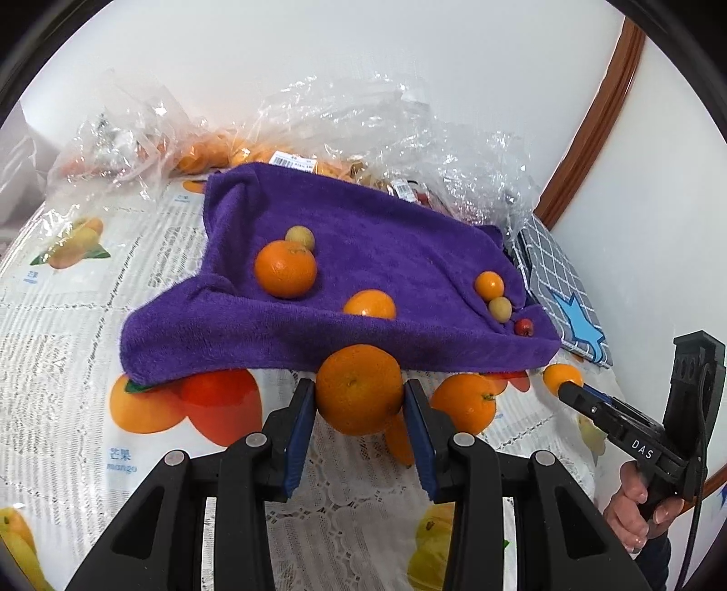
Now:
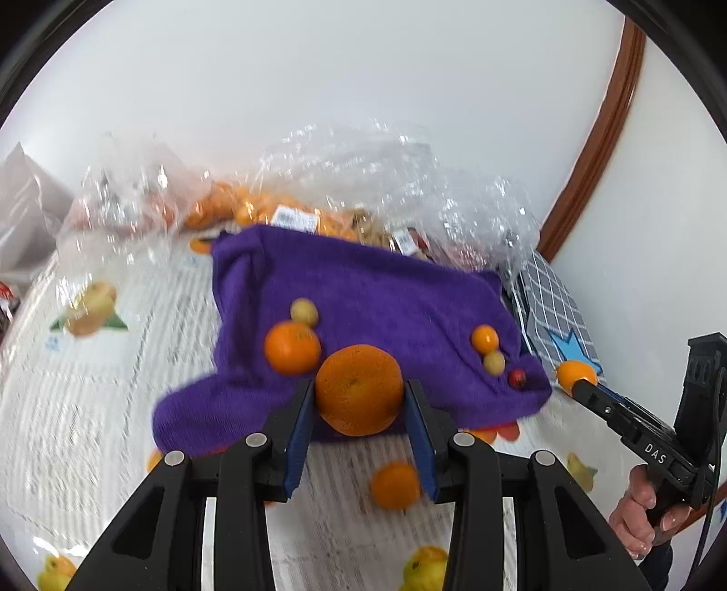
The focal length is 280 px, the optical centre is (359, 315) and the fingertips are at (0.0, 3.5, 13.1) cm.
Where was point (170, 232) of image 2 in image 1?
[163, 171]
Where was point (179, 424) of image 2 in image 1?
[149, 338]
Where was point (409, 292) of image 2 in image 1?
[410, 237]
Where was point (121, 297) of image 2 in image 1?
[107, 230]
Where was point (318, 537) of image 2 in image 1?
[311, 487]
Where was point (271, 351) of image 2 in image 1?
[262, 267]
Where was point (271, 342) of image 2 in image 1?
[263, 258]
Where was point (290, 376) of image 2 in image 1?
[281, 297]
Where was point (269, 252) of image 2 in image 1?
[264, 188]
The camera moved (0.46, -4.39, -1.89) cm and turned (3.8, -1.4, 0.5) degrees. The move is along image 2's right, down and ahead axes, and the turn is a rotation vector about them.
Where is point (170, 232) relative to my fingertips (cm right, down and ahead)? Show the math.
Same point in image 1: (163, 171)
Lens distortion: too large to triangulate
Depth by eye ≈ 24.2 cm
Right of the camera ≈ -20.4 cm
Down from the camera ≈ -8.9 cm
From the fingertips = (right, down, depth) − fingertips = (-20.4, -8.9, 24.2) − (0.0, 3.5, 13.1) = (-20.4, -12.4, 11.1) cm
If I closed now, would that point be between the fingertips? no
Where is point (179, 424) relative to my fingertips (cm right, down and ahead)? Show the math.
Same point in image 1: (149, 338)
Lens distortion: too large to triangulate
Depth by eye ≈ 13.0 cm
Right of the camera ≈ -10.6 cm
Down from the camera ≈ 6.4 cm
From the fingertips = (right, down, depth) − fingertips = (-10.6, 6.4, 13.0) − (0.0, 3.5, 13.1) = (-10.6, 2.9, -0.1) cm
If I closed now, would that point be between the fingertips? no
